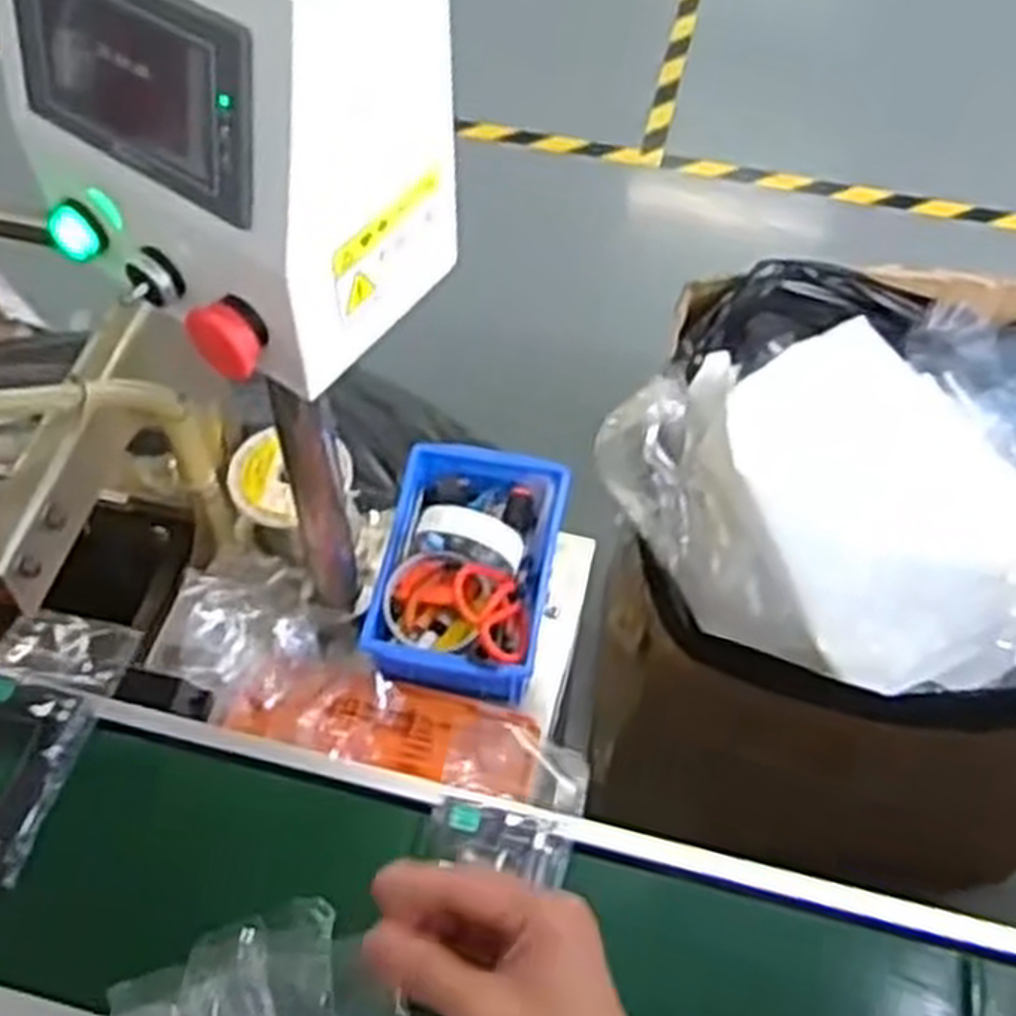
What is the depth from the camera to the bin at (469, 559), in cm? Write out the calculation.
Edge pixels: (486, 447), (436, 688)
Real span parallel to the image plane ~ 20.2 cm
Span in pixels = sqrt((486 - 436)**2 + (688 - 447)**2) = 246 px
Focal length ~ 1160 px
Depth = focal length * real span / span in pixels = 1160 * 20.2 / 246 = 95.3 cm
